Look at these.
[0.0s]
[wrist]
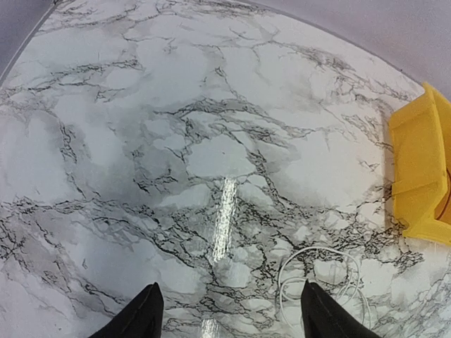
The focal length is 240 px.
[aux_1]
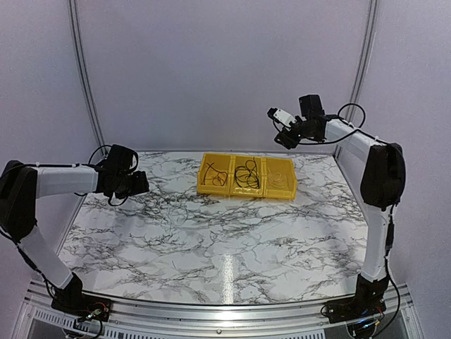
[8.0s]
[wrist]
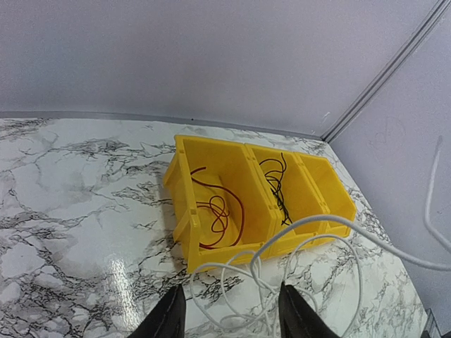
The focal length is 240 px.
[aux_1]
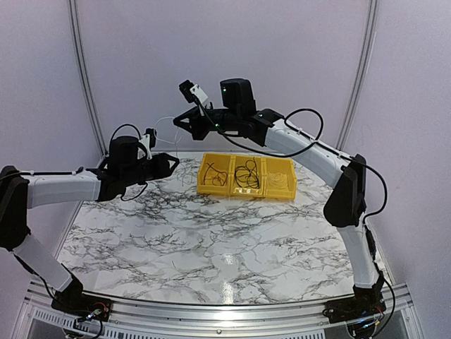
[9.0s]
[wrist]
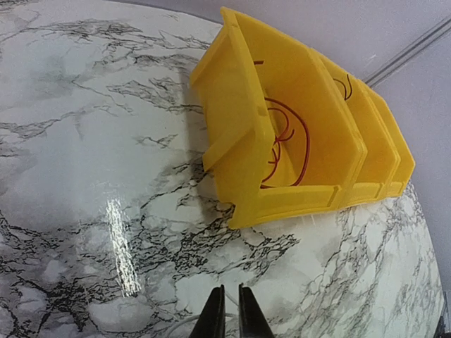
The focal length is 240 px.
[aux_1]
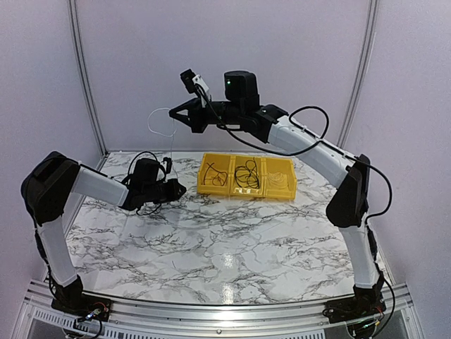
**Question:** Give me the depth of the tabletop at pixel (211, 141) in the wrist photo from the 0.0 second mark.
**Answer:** 0.205 m

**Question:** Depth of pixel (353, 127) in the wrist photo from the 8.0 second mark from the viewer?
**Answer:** 0.759 m

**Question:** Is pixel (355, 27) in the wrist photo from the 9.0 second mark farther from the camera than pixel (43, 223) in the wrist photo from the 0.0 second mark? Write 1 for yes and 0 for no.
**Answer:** 1

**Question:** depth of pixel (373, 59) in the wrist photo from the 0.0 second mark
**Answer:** 0.312 m

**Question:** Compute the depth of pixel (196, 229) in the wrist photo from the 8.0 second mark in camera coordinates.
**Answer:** 0.251 m

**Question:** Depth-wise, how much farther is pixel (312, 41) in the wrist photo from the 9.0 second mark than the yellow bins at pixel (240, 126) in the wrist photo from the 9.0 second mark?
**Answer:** 0.298 m

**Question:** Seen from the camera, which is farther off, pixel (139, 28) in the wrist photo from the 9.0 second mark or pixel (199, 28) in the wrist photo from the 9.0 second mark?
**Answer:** Pixel (199, 28) in the wrist photo from the 9.0 second mark

